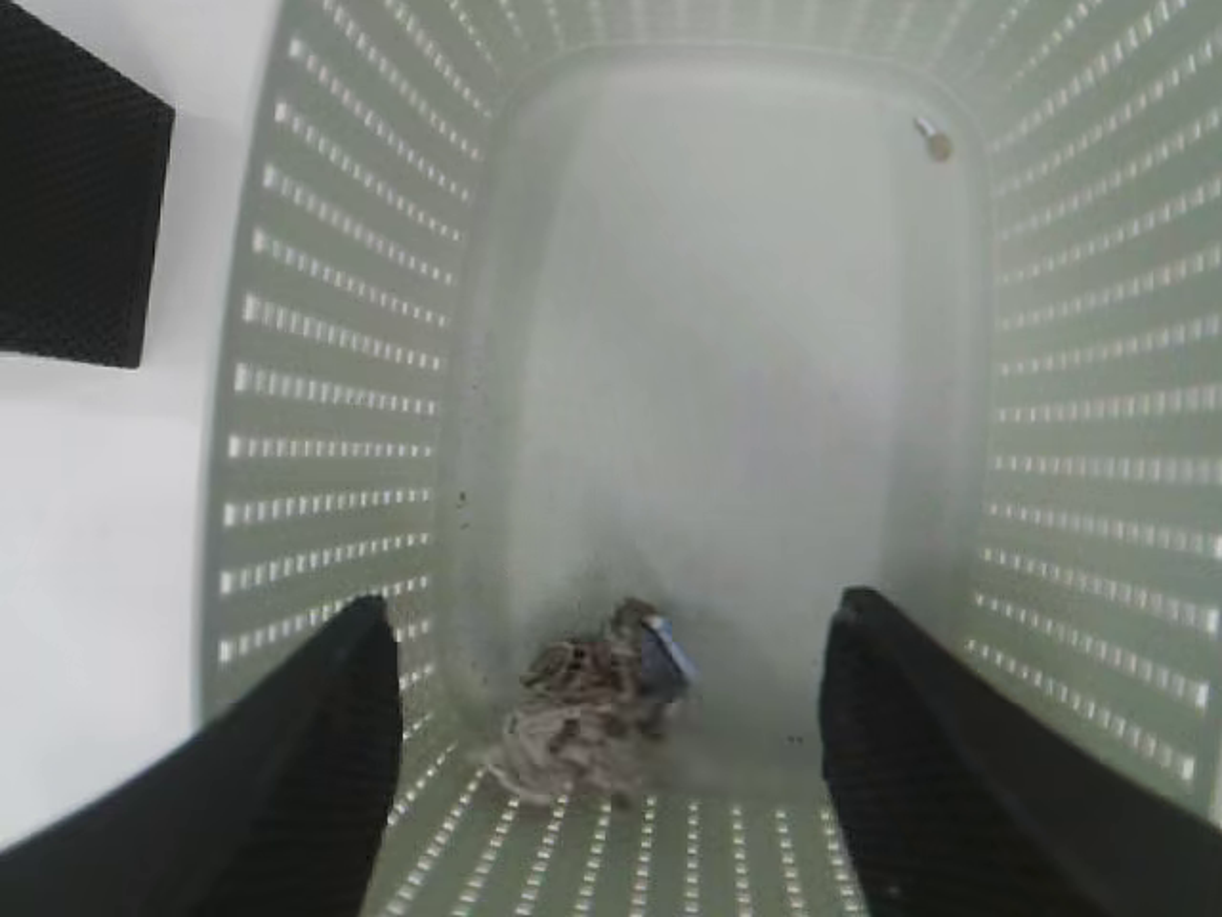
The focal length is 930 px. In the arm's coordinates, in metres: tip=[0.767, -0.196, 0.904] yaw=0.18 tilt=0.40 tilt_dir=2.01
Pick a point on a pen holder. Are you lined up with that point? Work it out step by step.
Pen holder: pixel (67, 211)
Spot straight below the gripper: (645, 508)
Gap right in the image ≈ -0.130 m
Gap up in the image ≈ 0.070 m
Image right, in the arm's axes = (cos(yaw), sin(yaw)) = (cos(0.18), sin(0.18)) = (0.984, 0.179)
Image up, in the arm's axes = (-sin(yaw), cos(yaw)) = (-0.179, 0.984)
Move = gap right * image right + gap up * image up = -0.130 * (0.984, 0.179) + 0.070 * (-0.179, 0.984) = (-0.140, 0.046) m
New position = tip + move = (0.767, -0.196) + (-0.140, 0.046) = (0.627, -0.150) m
Distance to move = sqrt((-0.140)^2 + 0.046^2) = 0.147 m
Lined up (within 0.02 m)? 0.147 >= 0.02, so no
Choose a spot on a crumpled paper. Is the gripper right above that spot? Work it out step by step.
Crumpled paper: pixel (587, 719)
Spot straight below the gripper: (645, 508)
Gap right in the image ≈ -0.014 m
Gap up in the image ≈ -0.048 m
Image right, in the arm's axes = (cos(yaw), sin(yaw)) = (cos(0.18), sin(0.18)) = (0.984, 0.179)
Image up, in the arm's axes = (-sin(yaw), cos(yaw)) = (-0.179, 0.984)
Move = gap right * image right + gap up * image up = -0.014 * (0.984, 0.179) + (-0.048) * (-0.179, 0.984) = (-0.005, -0.050) m
New position = tip + move = (0.767, -0.196) + (-0.005, -0.050) = (0.762, -0.246) m
Distance to move = sqrt((-0.005)^2 + (-0.050)^2) = 0.050 m
Lined up (within 0.02 m)? 0.050 >= 0.02, so no
